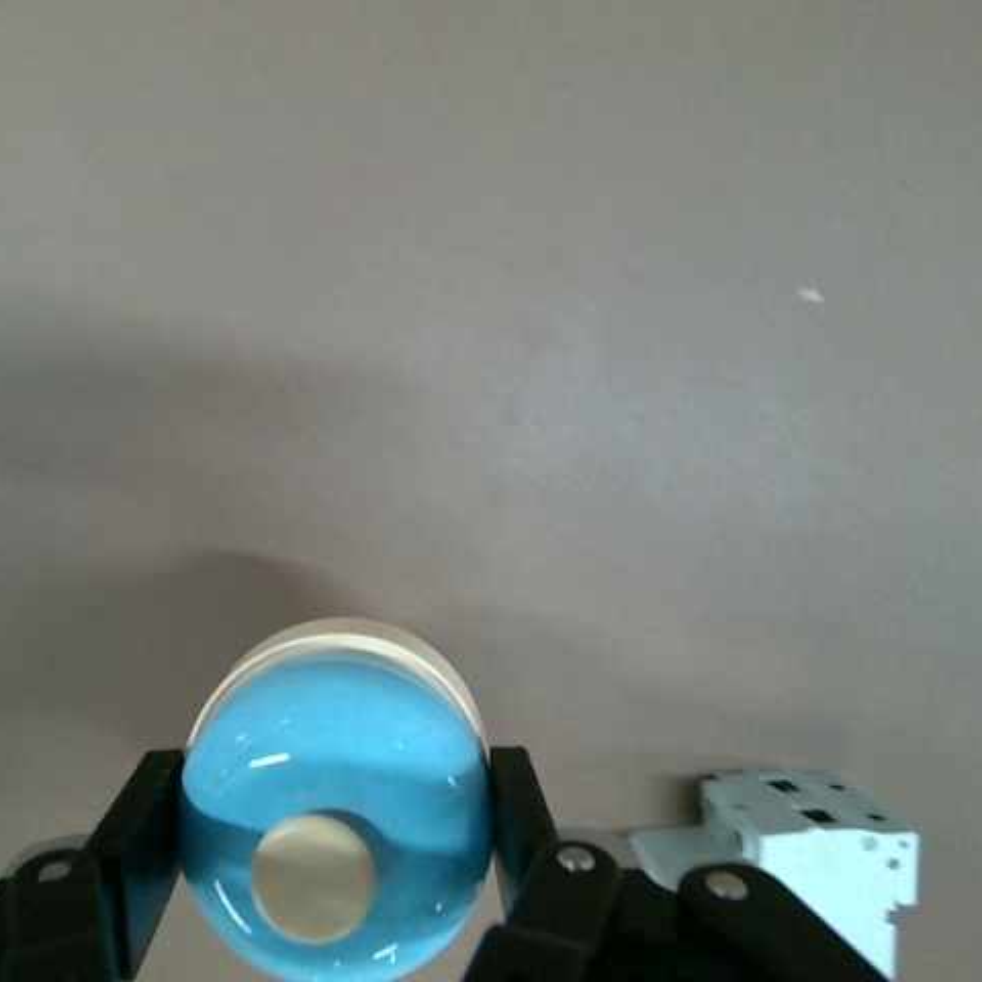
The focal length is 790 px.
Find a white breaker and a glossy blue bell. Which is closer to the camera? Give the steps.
White breaker: pixel (800, 843), depth: about 20.7 cm
Glossy blue bell: pixel (342, 788), depth: about 12.8 cm
Comparison: 12.8 < 20.7
Answer: glossy blue bell
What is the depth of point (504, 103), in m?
0.215
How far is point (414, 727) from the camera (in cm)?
13.4
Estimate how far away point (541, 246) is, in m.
0.220
